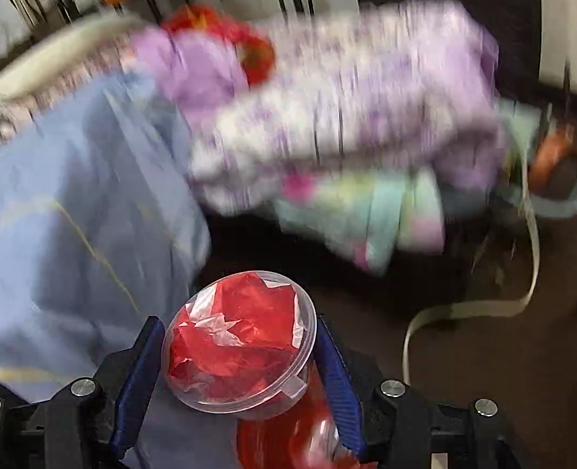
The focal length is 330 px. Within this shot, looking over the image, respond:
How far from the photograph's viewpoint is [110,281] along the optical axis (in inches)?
11.24

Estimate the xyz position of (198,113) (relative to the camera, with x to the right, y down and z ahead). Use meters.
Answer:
(-0.156, -0.216, 0.551)

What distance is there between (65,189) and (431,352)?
626 millimetres

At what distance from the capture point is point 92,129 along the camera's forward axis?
0.34 m

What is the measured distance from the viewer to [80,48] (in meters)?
0.96

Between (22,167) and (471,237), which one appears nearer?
(22,167)

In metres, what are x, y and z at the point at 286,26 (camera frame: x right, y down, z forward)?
(0.016, -0.614, 0.850)

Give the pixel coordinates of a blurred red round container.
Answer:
(303, 467)

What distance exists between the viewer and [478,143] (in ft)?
1.16

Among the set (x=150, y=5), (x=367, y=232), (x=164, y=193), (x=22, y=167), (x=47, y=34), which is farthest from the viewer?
(x=47, y=34)

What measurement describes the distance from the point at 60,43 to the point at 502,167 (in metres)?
1.46

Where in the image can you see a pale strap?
(534, 264)

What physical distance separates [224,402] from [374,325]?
57.4 cm

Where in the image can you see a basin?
[563,174]

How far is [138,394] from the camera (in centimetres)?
7.8

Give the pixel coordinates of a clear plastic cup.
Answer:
[238, 342]

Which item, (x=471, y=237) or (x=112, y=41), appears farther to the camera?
(x=112, y=41)

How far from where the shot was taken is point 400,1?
31.66 inches

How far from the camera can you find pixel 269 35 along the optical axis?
0.85 metres

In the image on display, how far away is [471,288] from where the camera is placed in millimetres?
621

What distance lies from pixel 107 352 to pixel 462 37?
0.49 meters
